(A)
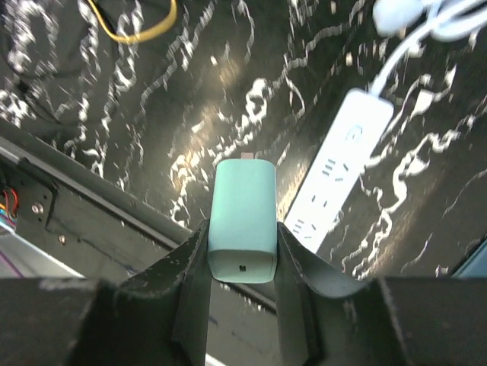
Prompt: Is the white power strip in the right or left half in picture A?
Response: Right.

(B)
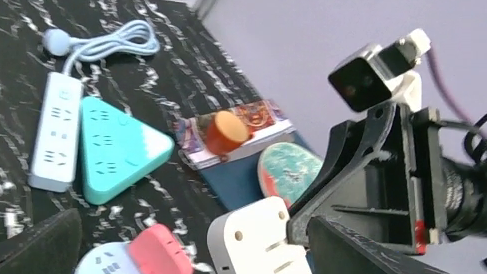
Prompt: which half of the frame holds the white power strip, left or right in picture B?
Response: Left.

